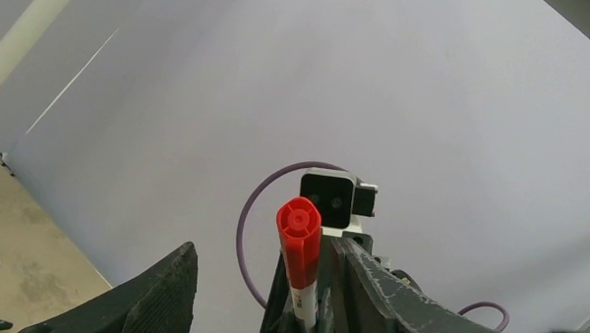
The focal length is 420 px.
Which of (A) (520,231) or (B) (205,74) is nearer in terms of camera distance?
(A) (520,231)

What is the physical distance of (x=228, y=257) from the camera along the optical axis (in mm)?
805

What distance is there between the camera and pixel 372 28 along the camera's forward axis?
30.65 inches

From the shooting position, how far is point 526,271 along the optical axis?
2.326 feet

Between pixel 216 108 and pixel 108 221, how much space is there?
31.8cm

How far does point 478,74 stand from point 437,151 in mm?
151

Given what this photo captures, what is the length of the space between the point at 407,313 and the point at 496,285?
72.9 cm

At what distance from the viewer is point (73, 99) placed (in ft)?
2.88

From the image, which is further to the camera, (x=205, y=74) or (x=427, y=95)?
(x=205, y=74)

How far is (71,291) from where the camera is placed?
0.68m

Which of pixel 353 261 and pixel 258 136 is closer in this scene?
pixel 353 261

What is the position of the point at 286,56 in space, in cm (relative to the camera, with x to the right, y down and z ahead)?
(-1.6, -20.9, 80.9)

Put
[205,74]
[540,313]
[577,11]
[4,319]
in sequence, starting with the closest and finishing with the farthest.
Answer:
[4,319], [540,313], [205,74], [577,11]

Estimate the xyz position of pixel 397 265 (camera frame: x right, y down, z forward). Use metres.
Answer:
(0.181, 0.175, 0.742)

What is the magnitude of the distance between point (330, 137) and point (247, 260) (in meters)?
0.28

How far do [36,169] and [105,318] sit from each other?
37.26 inches

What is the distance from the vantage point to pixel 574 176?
0.70 meters

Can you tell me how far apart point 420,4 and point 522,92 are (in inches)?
9.30

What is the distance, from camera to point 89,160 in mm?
862

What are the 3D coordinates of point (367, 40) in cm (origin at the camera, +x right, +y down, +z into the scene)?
(13.2, -23.0, 78.0)

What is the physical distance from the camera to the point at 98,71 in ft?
2.86

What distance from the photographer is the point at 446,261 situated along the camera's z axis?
0.73 meters

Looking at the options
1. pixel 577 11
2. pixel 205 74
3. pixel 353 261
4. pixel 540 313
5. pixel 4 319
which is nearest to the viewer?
pixel 353 261
